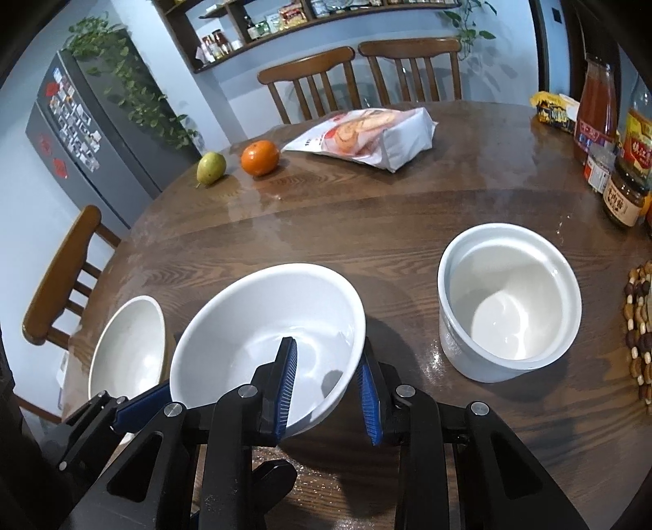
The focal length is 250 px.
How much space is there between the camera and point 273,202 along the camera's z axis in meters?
0.311

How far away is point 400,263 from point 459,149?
21.2cm

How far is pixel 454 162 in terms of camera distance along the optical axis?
257 millimetres

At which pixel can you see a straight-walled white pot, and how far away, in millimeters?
(509,310), 138 millimeters

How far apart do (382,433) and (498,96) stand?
1.512 m

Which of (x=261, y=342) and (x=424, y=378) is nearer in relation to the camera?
(x=424, y=378)

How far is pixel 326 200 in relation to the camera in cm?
27.8

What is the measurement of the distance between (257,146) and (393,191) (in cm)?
22.0

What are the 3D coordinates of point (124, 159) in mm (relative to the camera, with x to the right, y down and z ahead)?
(-943, -567, 810)

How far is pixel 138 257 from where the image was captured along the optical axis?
37.5 cm

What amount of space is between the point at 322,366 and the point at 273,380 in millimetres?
63

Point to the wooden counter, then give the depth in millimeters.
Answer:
(367, 228), 233 millimeters

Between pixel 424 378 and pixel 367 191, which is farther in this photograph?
pixel 367 191

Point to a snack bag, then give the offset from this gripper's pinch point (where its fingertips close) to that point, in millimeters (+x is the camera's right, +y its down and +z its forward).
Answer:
(367, 137), offset (47, -192, 113)

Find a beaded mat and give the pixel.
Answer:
(642,326)

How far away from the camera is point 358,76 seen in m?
0.893

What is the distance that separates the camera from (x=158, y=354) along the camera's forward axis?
21.2cm

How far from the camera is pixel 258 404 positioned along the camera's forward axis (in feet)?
0.243

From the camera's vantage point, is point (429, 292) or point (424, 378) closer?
point (424, 378)

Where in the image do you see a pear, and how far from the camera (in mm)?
(211, 167), 393 mm

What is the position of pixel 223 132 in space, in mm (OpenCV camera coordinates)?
(-551, -799, 1129)

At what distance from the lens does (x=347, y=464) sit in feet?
0.411
